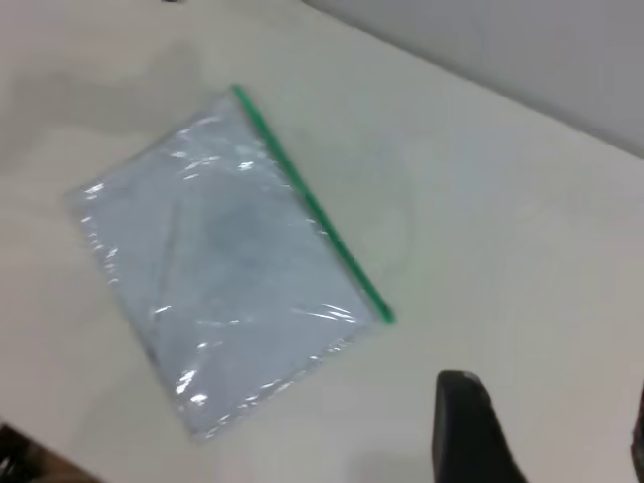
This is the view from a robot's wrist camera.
(1) How far apart, point to point, are the bag at (211,252) and the surface at (394,257)?
(A) 1.4 inches
(B) 4.4 inches
(C) 7.8 inches
(D) 2.4 inches
Solution: C
(2) How far apart, point to point, are the surface at (60,54) and the surface at (237,412)?
(A) 84.5 inches
(B) 39.1 inches
(C) 18.1 inches
(D) 8.4 inches
Solution: C
(3) How far apart, point to point, are the surface at (523,286) and the surface at (339,204)?
(A) 4.8 inches
(B) 2.7 inches
(C) 1.6 inches
(D) 8.3 inches
Solution: D
(4) How far apart, point to point, are the surface at (546,379) and the surface at (168,450)?
(A) 24.0 inches
(B) 14.9 inches
Solution: B
(5) Depth estimate for the surface at (394,257), please.
(A) 9.0 inches
(B) 15.2 inches
(C) 25.7 inches
Solution: C
(6) Depth reading at the bag at (211,252)?
(A) 47.7 inches
(B) 26.1 inches
Solution: B
